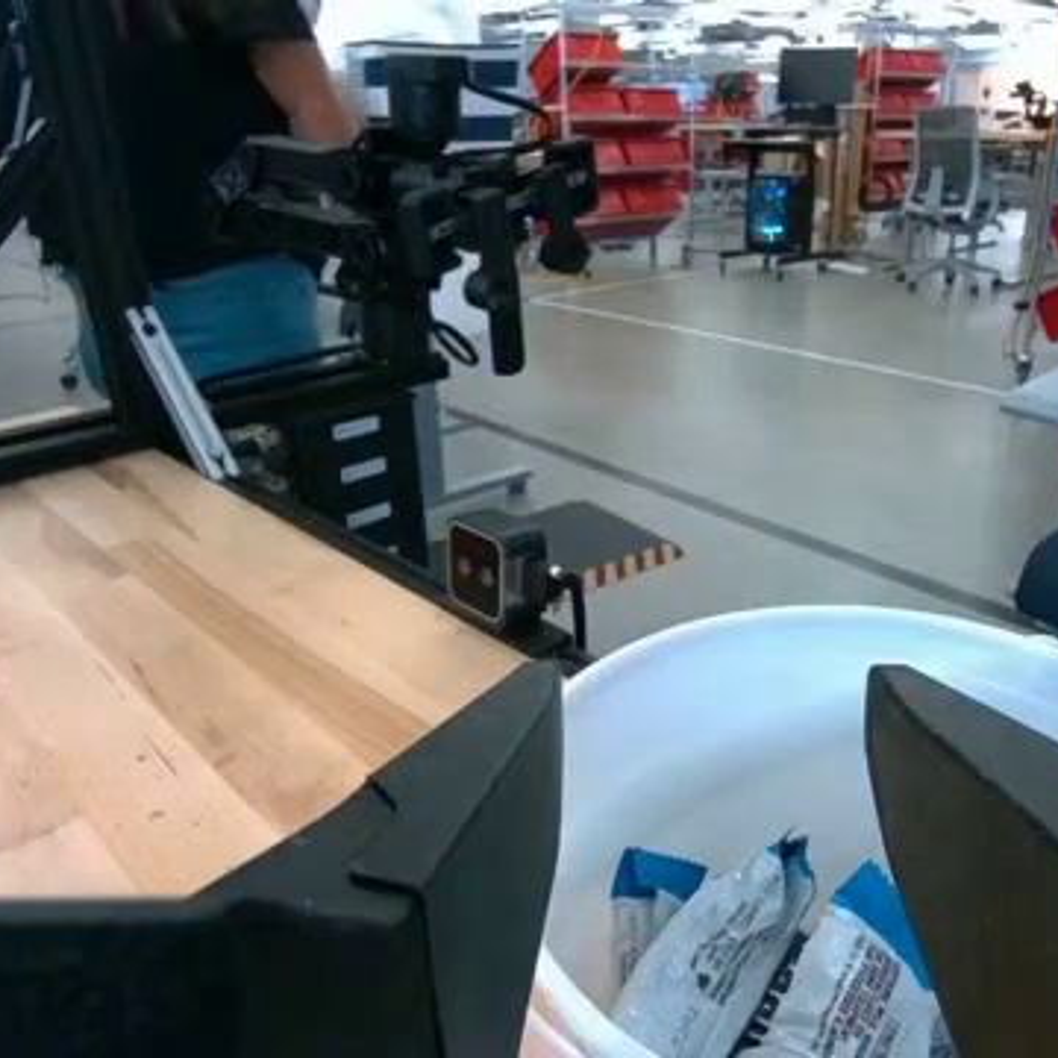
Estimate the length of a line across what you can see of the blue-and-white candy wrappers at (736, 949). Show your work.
Actual size: about 2.5 cm
Opposite edges: (678, 914), (773, 972)
Size in pixels = sqrt((773 - 678)^2 + (972 - 914)^2) = 111 px
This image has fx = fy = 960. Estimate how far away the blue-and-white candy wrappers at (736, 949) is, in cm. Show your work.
Depth = focal length * actual size / size in pixels = 960 * 2.5 / 111 = 21.6 cm
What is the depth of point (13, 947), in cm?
3.5
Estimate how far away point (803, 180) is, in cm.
531.4
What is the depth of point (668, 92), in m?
5.125
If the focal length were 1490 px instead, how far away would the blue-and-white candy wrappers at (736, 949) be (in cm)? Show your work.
Depth = focal length * actual size / size in pixels = 1490 * 2.5 / 111 = 33.6 cm
